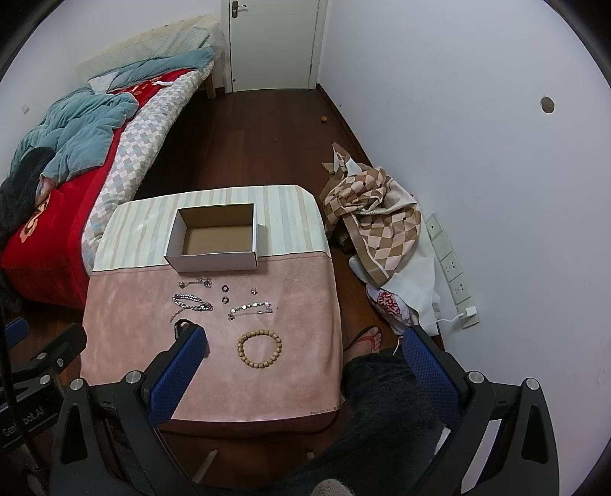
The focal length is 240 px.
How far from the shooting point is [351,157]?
4.561ft

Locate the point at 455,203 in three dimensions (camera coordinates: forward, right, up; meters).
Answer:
(0.675, 0.525, 0.189)

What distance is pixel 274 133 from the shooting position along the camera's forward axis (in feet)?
4.85

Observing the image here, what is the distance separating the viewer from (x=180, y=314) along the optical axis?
409 mm

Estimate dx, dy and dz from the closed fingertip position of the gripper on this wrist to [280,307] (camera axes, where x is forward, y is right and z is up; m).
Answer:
(0.311, -0.045, -0.057)

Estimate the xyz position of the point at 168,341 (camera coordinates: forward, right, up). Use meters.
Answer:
(0.380, -0.260, -0.161)

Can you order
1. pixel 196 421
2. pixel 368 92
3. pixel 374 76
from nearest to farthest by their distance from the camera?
pixel 196 421 → pixel 374 76 → pixel 368 92

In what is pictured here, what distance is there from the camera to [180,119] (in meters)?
1.55

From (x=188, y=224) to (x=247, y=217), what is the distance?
14.3cm

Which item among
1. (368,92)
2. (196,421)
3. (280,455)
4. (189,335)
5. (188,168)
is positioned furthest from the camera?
(188,168)

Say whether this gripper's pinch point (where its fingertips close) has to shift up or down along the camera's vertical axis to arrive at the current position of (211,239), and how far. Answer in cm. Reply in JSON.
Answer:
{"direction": "up", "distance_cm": 7.9}

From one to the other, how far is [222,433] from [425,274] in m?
0.80

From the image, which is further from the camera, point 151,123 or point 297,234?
point 151,123

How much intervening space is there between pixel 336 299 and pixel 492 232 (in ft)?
1.70

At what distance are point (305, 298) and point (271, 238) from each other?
0.507ft

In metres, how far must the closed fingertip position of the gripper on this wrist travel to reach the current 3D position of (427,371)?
0.07

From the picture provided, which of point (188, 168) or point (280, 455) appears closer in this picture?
point (280, 455)

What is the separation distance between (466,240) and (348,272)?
19.65 inches

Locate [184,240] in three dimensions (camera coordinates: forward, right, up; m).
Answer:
(0.486, -0.272, 0.041)

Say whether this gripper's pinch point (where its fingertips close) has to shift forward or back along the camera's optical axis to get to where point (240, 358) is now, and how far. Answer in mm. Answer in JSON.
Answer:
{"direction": "forward", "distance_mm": 256}

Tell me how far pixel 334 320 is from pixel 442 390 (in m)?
0.39

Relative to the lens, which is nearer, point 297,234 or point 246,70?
point 297,234

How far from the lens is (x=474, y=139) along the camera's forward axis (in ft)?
1.70

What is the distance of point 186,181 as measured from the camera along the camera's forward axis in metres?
1.18

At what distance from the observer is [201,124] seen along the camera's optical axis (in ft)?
4.96

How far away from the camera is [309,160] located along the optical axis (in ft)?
4.41

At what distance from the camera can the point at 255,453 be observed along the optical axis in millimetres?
608
